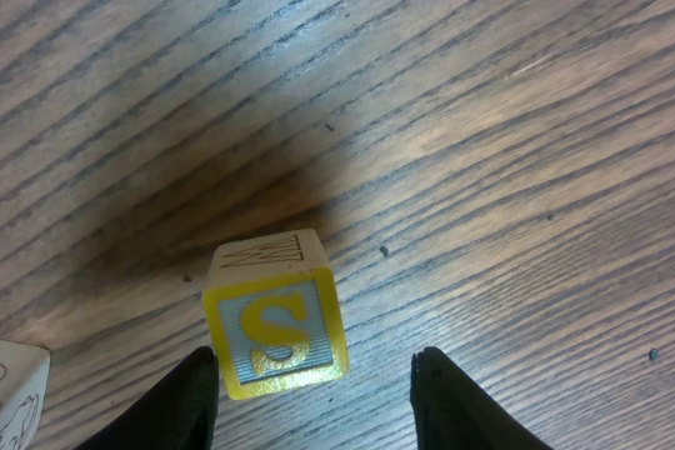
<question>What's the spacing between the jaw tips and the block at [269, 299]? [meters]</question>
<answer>About 0.020 m</answer>
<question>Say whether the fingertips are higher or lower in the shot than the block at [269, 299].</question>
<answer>Lower</answer>
